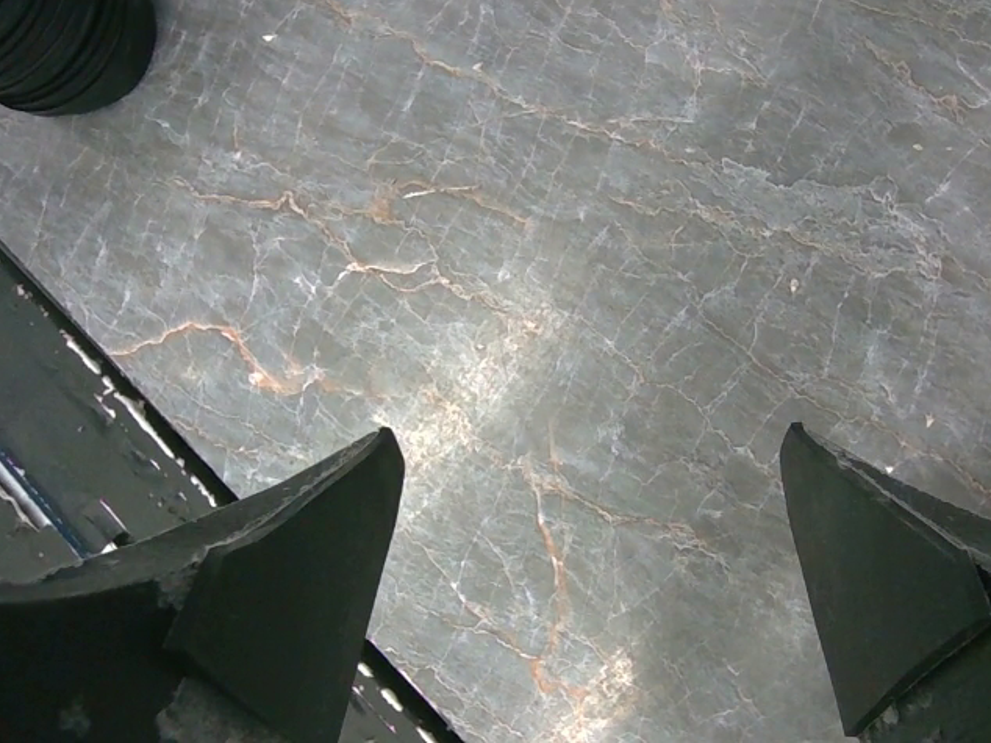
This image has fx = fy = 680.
Question: What's the left-right separation from the fingertips to the ribbed black cup? Answer in a sentence.
Answer: That's 228 millimeters left.

Question: How much farther forward along the gripper's pointing direction is the ribbed black cup than the fingertips? Tell me briefly.
Answer: Close to 201 millimeters.

